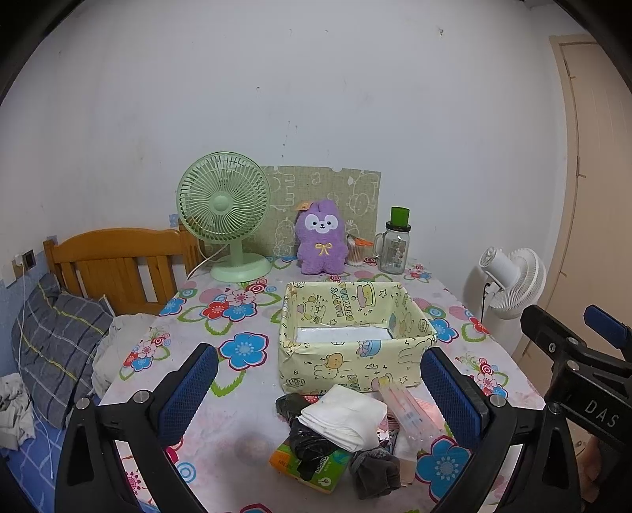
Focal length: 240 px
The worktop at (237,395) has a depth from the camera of 29.3 cm.
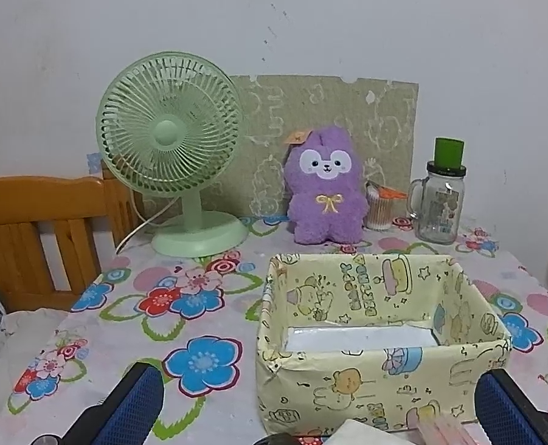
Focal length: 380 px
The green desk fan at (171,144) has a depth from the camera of 49.5 cm.
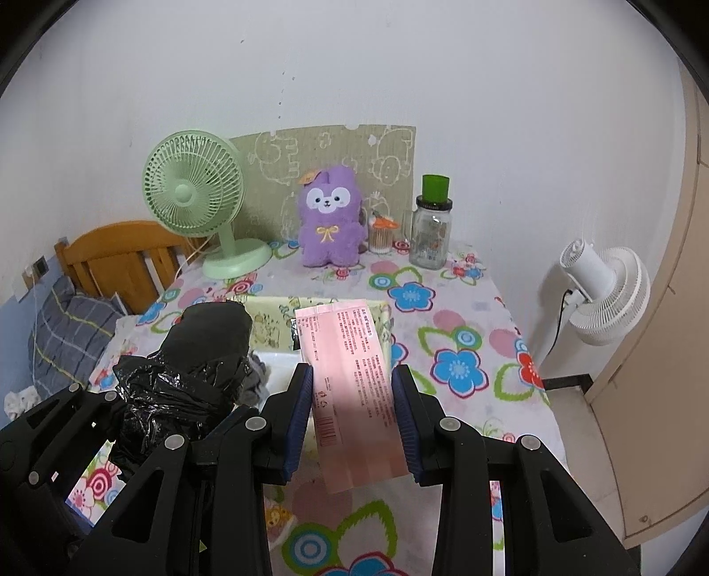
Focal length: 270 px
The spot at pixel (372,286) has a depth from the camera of 50.0 cm.
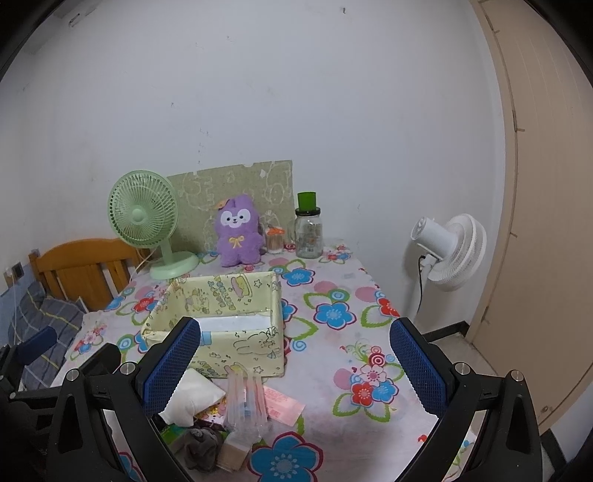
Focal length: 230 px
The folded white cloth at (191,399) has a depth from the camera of 20.3 cm.
